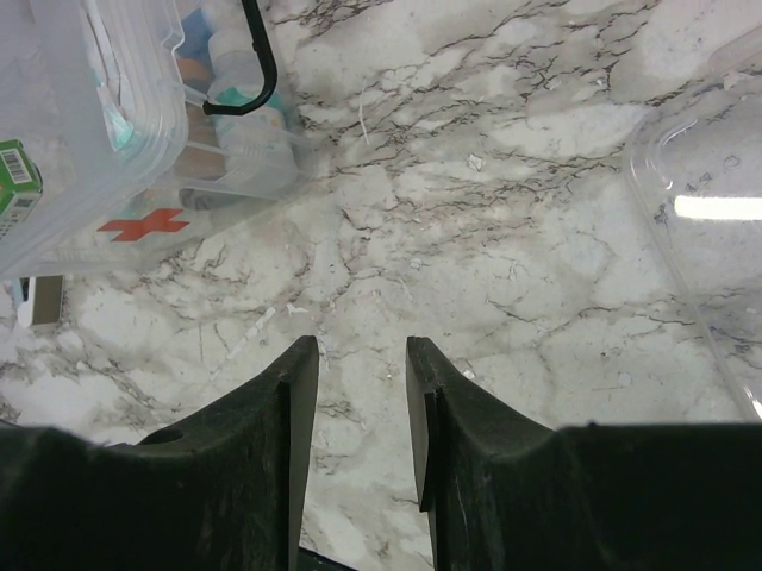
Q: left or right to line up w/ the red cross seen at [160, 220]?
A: Left.
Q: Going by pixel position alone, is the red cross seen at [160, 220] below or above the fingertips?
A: Above.
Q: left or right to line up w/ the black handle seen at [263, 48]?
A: Left.
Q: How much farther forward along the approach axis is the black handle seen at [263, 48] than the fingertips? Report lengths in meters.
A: Roughly 0.167 m.
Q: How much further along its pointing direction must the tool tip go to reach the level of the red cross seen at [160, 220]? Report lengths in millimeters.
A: Roughly 149 mm.
